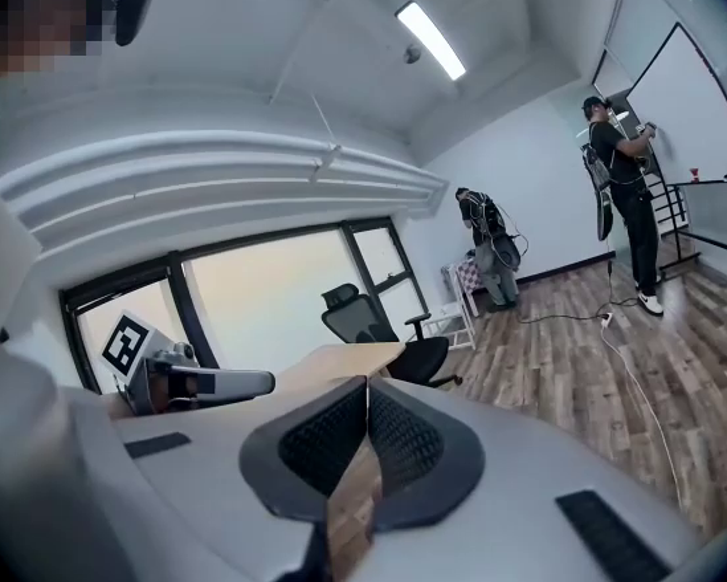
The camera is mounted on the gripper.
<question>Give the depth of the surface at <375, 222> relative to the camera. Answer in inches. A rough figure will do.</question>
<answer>104 inches</answer>
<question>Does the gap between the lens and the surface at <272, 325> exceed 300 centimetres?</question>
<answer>no</answer>
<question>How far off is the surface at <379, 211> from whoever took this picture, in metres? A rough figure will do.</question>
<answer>2.48 metres</answer>
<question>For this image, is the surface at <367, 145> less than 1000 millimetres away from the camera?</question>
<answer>no</answer>
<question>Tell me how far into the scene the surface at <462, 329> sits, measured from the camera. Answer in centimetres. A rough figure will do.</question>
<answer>234 centimetres</answer>
